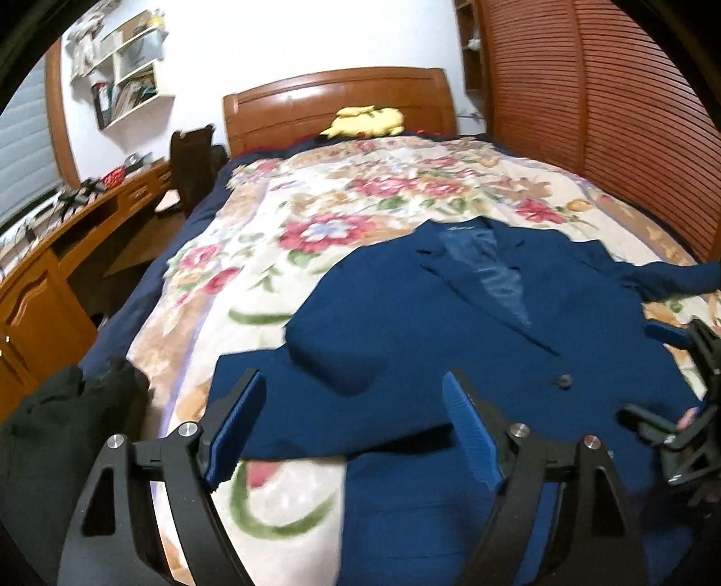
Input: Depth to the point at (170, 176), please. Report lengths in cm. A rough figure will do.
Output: 135 centimeters
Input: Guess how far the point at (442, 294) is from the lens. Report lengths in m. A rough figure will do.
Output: 0.35 meters
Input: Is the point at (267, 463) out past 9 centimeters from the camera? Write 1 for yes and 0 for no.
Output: 1
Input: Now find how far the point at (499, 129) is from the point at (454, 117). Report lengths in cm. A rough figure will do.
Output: 39 centimeters
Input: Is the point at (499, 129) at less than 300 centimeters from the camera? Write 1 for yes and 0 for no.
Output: 1
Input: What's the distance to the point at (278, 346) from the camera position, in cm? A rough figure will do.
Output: 32 centimeters
